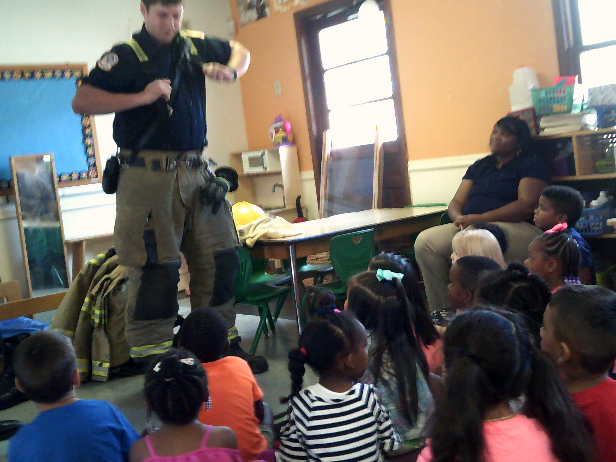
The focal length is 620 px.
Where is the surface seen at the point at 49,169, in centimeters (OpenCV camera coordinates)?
(-210, -50, 503)

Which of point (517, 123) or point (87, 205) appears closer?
point (517, 123)

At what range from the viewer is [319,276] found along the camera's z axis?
13.1 feet

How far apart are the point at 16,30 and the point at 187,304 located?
2.63m

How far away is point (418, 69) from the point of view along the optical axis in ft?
16.1

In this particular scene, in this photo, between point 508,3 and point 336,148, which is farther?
point 336,148

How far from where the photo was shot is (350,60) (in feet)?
18.2

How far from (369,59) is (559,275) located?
11.4 feet

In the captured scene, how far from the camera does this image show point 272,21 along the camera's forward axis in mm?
5941

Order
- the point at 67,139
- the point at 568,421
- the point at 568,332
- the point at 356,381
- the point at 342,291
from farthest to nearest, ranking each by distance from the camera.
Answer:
the point at 67,139
the point at 342,291
the point at 356,381
the point at 568,332
the point at 568,421

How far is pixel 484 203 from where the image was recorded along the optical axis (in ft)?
12.3

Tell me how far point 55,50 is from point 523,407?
514 cm

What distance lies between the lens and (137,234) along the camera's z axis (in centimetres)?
265

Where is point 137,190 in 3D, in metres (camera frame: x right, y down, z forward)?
(-0.72, -0.17, 2.62)

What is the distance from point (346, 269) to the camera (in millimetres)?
3333

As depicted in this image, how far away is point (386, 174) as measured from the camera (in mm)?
5373

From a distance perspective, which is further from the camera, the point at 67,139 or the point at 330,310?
the point at 67,139

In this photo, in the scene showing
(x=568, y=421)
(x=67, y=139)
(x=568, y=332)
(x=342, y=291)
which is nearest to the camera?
(x=568, y=421)

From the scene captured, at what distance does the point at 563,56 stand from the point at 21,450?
3831 mm

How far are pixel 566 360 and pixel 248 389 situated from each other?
2.85ft

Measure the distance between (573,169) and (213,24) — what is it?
13.0ft

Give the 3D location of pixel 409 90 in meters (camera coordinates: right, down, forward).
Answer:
(0.82, -1.14, 5.00)

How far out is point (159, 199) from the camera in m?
2.64
